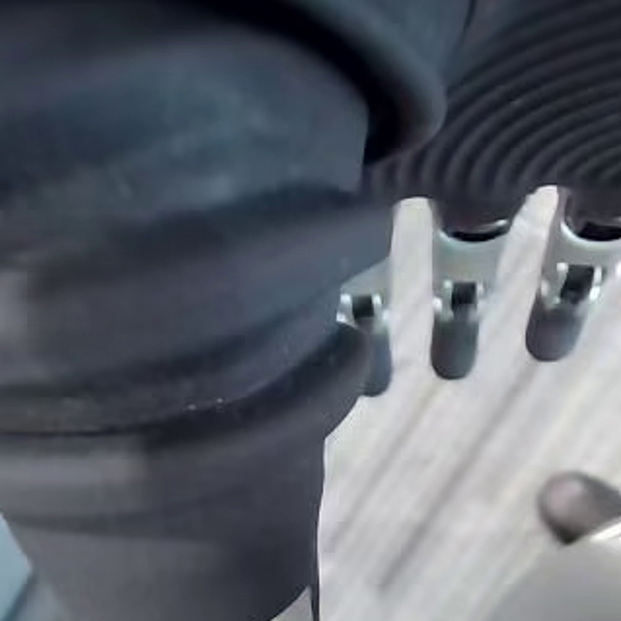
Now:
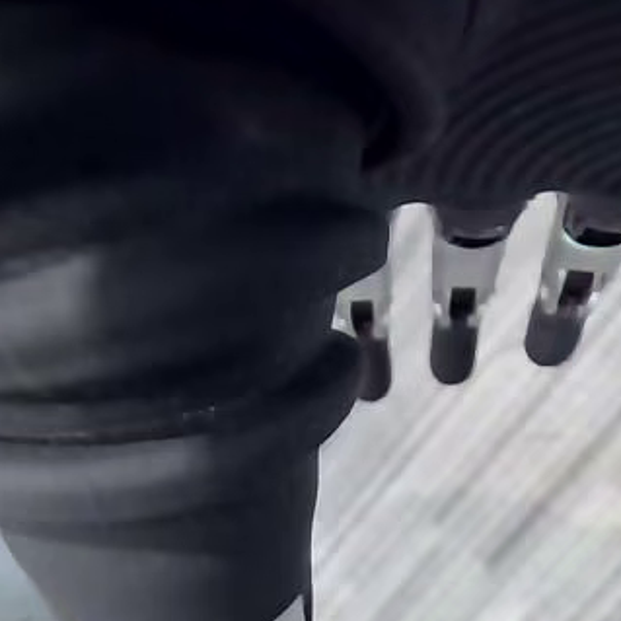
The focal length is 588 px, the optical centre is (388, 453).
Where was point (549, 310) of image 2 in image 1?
on the gripper
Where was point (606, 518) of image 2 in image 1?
[481, 533]
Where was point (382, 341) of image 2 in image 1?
on the gripper
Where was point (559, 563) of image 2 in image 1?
[444, 580]
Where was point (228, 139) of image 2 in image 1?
on the gripper
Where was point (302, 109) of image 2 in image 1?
on the gripper
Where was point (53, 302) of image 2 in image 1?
moved
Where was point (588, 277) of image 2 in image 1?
on the gripper
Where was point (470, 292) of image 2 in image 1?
on the gripper
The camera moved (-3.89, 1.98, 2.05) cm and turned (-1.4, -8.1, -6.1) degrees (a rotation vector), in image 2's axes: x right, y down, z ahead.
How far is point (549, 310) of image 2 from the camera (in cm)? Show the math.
In image 1: it moves with the camera, so can't triangulate
Depth ≈ 15.9 cm
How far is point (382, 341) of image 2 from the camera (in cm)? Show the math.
In image 1: it moves with the camera, so can't triangulate
Depth ≈ 14.9 cm
